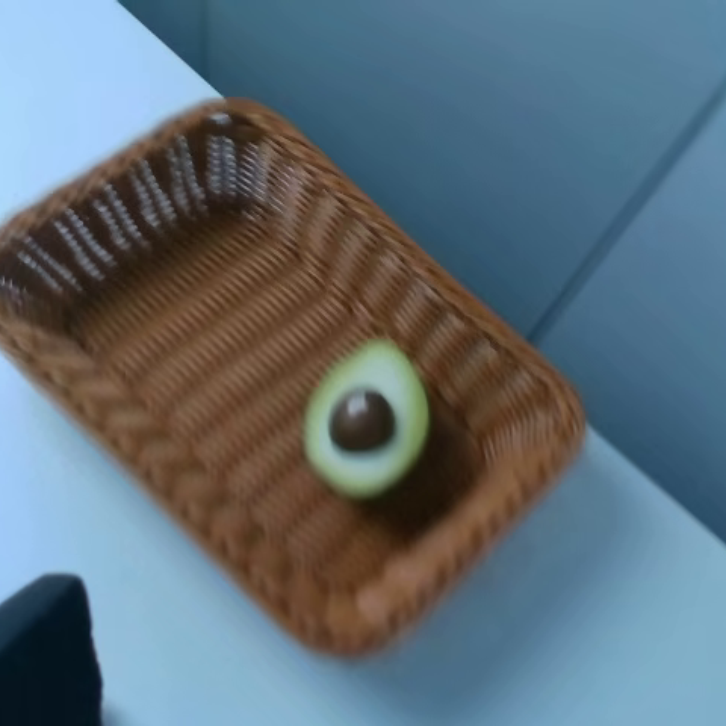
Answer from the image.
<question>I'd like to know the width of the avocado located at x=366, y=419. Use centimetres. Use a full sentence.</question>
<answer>The avocado located at x=366, y=419 has a width of 7.3 centimetres.</answer>
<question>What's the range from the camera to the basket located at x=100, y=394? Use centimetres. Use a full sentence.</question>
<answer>In this image, the depth of the basket located at x=100, y=394 is roughly 45.2 centimetres.</answer>
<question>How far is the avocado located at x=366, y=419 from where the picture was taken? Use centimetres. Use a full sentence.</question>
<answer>Looking through the camera, the avocado located at x=366, y=419 is about 45.8 centimetres away.</answer>
